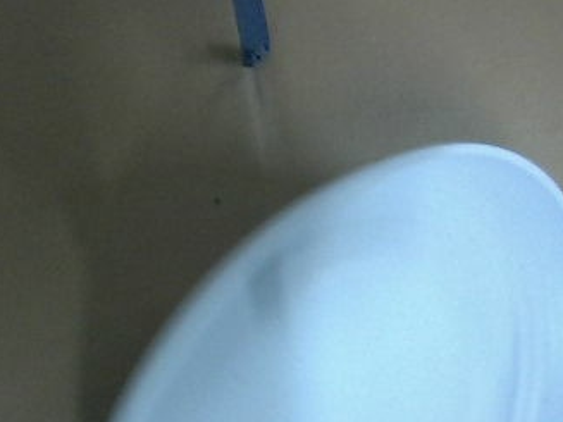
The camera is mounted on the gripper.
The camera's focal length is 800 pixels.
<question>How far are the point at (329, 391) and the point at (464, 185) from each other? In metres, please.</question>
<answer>approx. 0.080 metres</answer>
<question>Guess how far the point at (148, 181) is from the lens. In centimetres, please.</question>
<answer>approx. 22.9 centimetres</answer>
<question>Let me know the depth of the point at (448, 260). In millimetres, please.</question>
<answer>approx. 283 millimetres</answer>
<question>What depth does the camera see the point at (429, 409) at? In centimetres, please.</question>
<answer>approx. 28.7 centimetres</answer>
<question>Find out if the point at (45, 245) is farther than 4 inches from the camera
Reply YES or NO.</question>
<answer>YES</answer>
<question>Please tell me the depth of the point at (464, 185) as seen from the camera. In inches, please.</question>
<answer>approx. 10.6 inches</answer>
